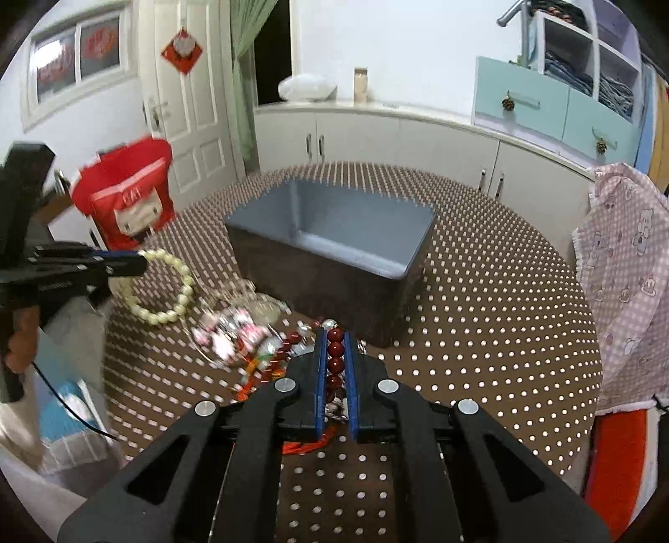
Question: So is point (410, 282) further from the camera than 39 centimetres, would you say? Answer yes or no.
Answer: No.

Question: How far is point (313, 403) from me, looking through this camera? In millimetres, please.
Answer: Approximately 70 millimetres.

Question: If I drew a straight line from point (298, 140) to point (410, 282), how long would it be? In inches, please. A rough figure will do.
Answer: Approximately 45 inches.

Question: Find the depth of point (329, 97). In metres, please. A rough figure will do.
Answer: Approximately 1.32 metres.

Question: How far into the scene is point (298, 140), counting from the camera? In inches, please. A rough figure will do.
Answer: Approximately 43 inches.

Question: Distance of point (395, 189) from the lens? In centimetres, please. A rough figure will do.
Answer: Approximately 38 centimetres.

